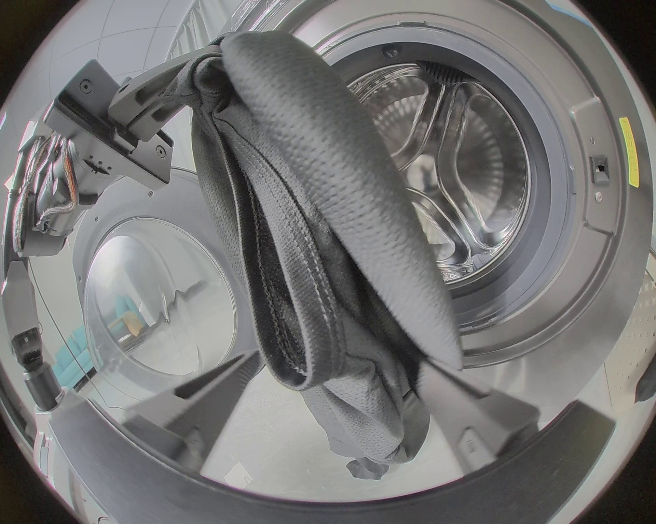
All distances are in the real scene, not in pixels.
Distance of the point at x=437, y=115 relative to the point at x=202, y=297? Round it. 58 cm
The point at x=244, y=337: less than 16 cm from camera? Return a boolean. False
Looking at this photo, what's the depth of the point at x=417, y=142? Round it. 33 cm
Checking: how far is the point at x=202, y=297 from my camera right now? Round it. 25 cm
the depth at the point at x=180, y=374? Round it. 26 cm
Say which is nearer to the lens: the point at x=477, y=312 or the point at x=437, y=115. The point at x=477, y=312
Is the point at x=404, y=160 at less than 80 cm from the camera? Return a boolean. True
